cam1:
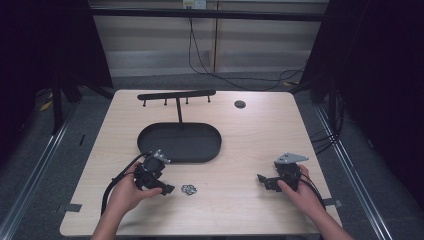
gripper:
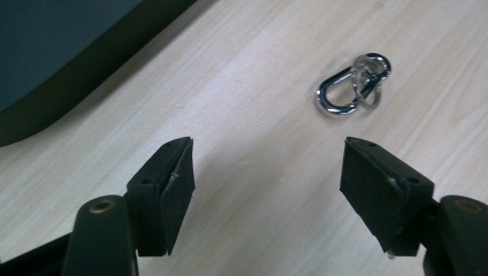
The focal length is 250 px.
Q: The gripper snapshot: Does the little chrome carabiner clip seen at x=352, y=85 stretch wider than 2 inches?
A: no
